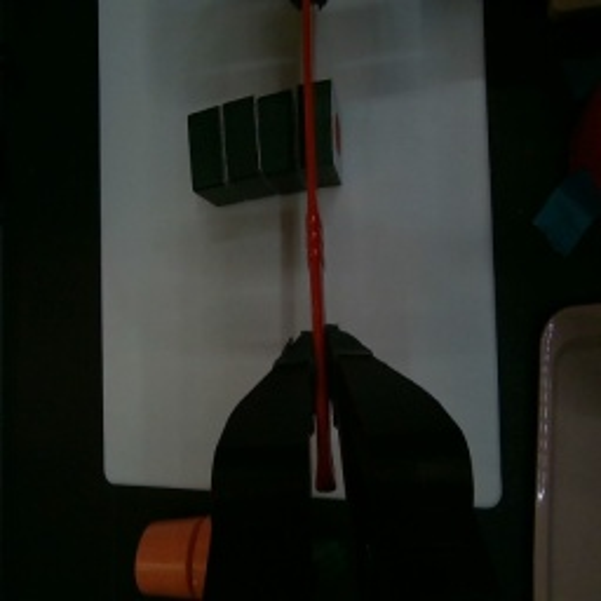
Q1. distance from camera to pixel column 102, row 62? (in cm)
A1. 24.5 centimeters

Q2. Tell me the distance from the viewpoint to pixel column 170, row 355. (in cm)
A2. 23.4 centimeters

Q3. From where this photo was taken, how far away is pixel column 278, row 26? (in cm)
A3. 21.9 centimeters

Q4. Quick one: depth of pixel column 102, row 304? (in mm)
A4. 244 millimeters

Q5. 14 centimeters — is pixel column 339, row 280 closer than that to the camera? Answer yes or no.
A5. No

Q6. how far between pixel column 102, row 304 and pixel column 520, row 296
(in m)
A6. 0.254 meters

